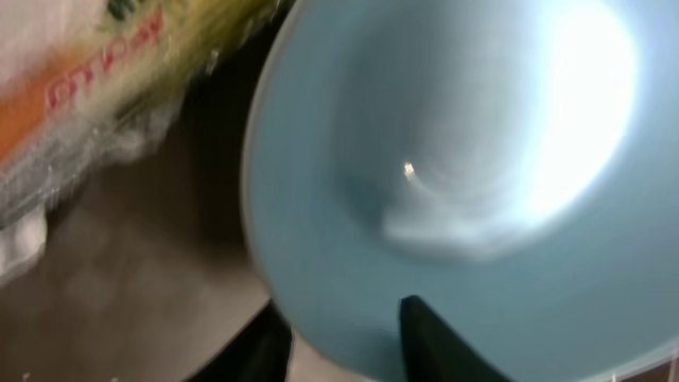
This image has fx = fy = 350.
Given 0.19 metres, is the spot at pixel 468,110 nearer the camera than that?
Yes.
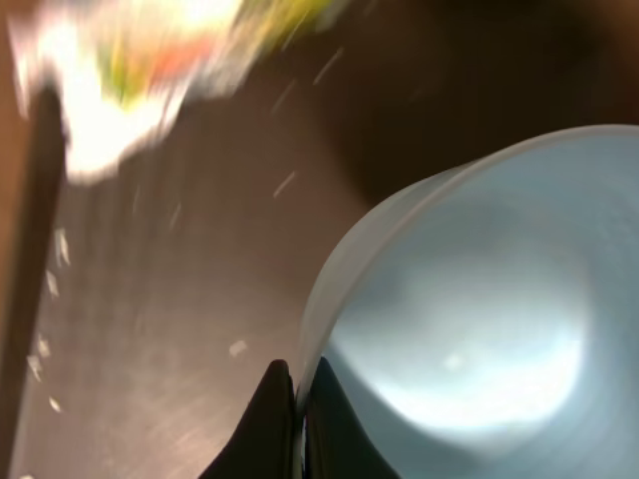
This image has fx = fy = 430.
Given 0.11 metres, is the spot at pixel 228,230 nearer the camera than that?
No.
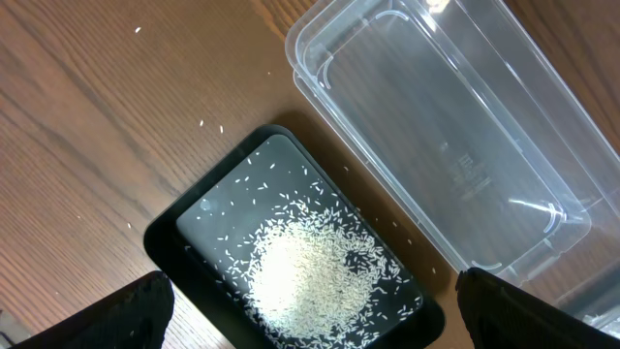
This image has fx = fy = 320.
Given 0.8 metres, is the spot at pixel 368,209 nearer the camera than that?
Yes.
